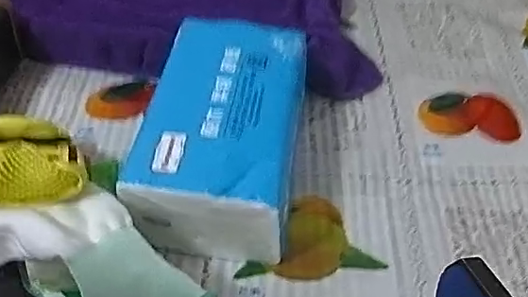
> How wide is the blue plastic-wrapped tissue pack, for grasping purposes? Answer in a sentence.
A gripper closing on the blue plastic-wrapped tissue pack needs an opening of about 9 cm.
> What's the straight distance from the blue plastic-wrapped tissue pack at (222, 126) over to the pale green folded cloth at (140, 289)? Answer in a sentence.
Going straight from the blue plastic-wrapped tissue pack to the pale green folded cloth covers 10 cm.
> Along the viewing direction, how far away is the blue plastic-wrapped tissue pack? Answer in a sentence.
The image puts the blue plastic-wrapped tissue pack at a depth of 32 cm.
